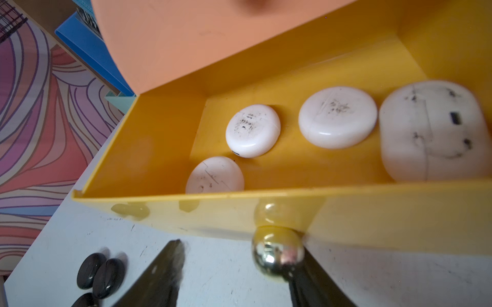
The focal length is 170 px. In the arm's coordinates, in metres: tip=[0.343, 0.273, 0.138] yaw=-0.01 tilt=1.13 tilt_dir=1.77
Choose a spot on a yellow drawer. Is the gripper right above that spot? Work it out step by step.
Yellow drawer: pixel (380, 45)
Where the gripper would land: (284, 268)
Error right in the image ≈ 0.120 m
Error up in the image ≈ 0.131 m
Image right, in the arm's axes = (cos(yaw), sin(yaw)) = (cos(-0.01), sin(-0.01)) = (1.000, -0.010)
Image up, in the arm's axes = (-sin(yaw), cos(yaw)) = (0.010, 1.000)
Move = error right · image right + error up · image up = 0.120 · (1.000, -0.010) + 0.131 · (0.010, 1.000) = (0.121, 0.130) m
New position = tip + move = (0.343, 0.273) + (0.121, 0.130) = (0.464, 0.403) m
Length of the move = √(0.121² + 0.130²) = 0.178 m
Lined up (within 0.02 m)? 0.178 ≥ 0.02, so no
